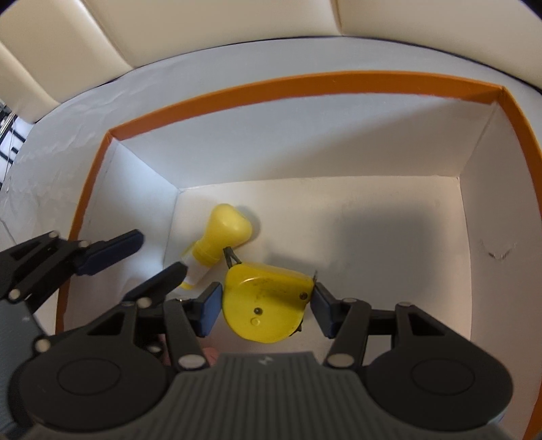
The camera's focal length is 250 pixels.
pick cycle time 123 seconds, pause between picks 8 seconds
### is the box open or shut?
it's open at the top.

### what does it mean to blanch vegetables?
boil briefly, then chill in ice water

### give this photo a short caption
robot gripper picking from a box

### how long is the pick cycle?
the pick cycle is 123 seconds.

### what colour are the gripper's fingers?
they're black.

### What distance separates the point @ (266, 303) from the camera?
13 cm

